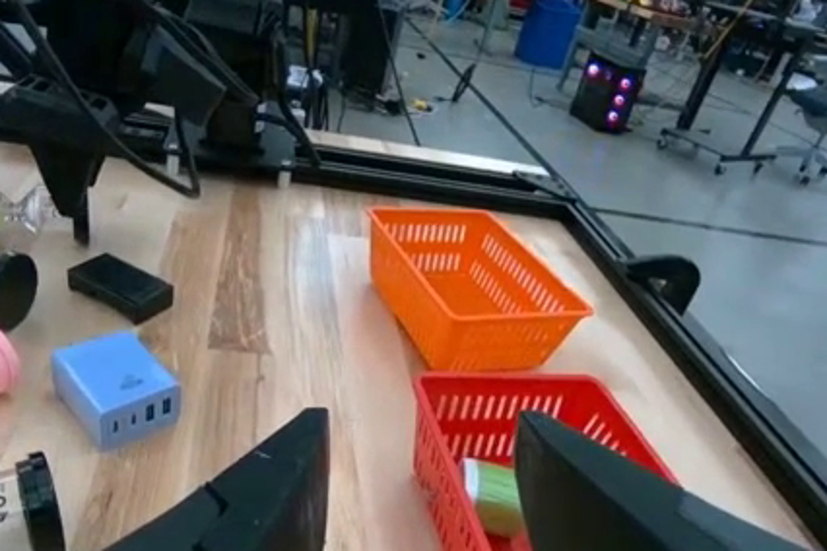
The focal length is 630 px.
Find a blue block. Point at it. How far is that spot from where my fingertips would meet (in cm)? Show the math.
Where the fingertips would meet: pixel (425, 434), depth ≈ 10.9 cm
Blue block: pixel (119, 392), depth ≈ 31.4 cm
Ahead = object depth − fingertip depth = 31.4 − 10.9 = 20.5 cm
Right of the fingertips ≈ -13.3 cm
Down from the fingertips ≈ 1.4 cm
Total distance = √(ahead² + right² + down²) = √(20.5² + (-13.3)² + 1.4²) = 24.5 cm
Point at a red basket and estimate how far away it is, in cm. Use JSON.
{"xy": [472, 404], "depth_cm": 33.8}
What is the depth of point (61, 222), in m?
0.491
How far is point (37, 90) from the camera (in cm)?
34.3
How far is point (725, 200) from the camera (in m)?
3.944
